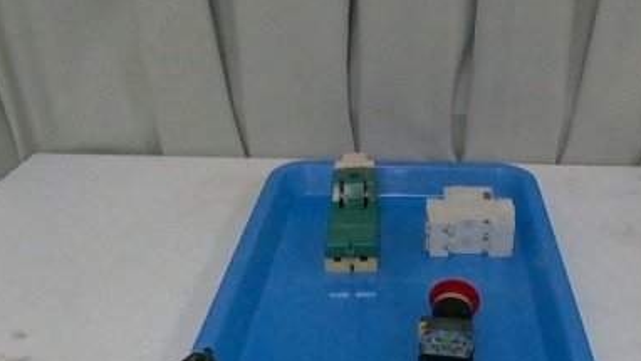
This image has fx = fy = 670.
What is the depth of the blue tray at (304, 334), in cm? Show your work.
Physical span ≈ 25.9 cm
Opposite edges: (221, 282), (568, 287)
Span in the image = √((568 − 221)² + (287 − 282)²) = 347 px
Depth = focal length × physical span ÷ span in the image = 670 × 25.9 ÷ 347 = 50.0 cm
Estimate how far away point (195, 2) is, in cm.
63.6
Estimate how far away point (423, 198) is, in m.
0.673
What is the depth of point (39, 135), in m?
0.735
